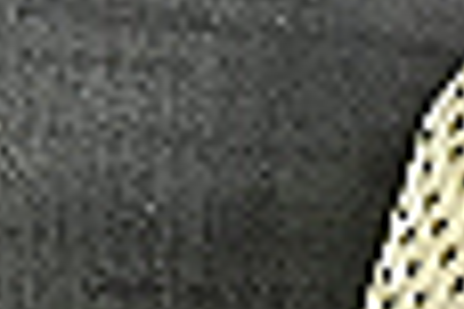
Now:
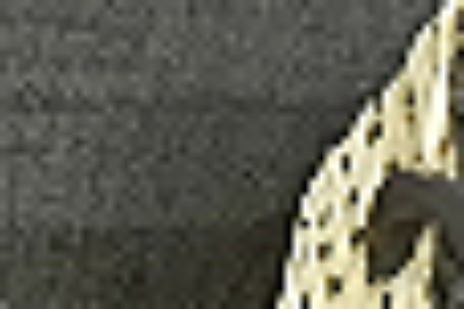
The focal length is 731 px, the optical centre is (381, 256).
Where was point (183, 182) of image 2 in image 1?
[313, 109]
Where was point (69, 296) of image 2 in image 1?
[208, 204]
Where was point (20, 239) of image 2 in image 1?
[167, 147]
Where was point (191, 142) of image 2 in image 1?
[323, 72]
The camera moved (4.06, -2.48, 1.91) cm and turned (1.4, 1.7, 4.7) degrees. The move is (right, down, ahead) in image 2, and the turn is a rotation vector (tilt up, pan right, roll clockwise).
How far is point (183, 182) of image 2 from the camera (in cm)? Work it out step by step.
Match in image 1: (313, 109)
Lens distortion: small
With the camera's turn undone = (313, 109) rotated by (-1.4, -1.7, -4.7) degrees = (280, 134)
Parallax in x = 280 - 183 = 97 px
Pixels from centre = 280 - 381 = -101 px
Depth = (focal length * move right - pixels from centre * move ahead) / parallax = (731 * 4.06 - (-101) * 1.91) / 97 = (2967.86 - (-192.91)) / 97 = 3160.77 / 97 = 32.6 cm
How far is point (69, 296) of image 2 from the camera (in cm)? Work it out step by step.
Match in image 1: (208, 204)
Lens distortion: small
With the camera's turn undone = (208, 204) rotated by (-1.4, -1.7, -4.7) degrees = (182, 237)
Parallax in x = 182 - 69 = 113 px
Pixels from centre = 182 - 381 = -199 px
Depth = (focal length * move right - pixels from centre * move ahead) / parallax = (731 * 4.06 - (-199) * 1.91) / 113 = (2967.86 - (-380.09)) / 113 = 3347.95 / 113 = 29.6 cm
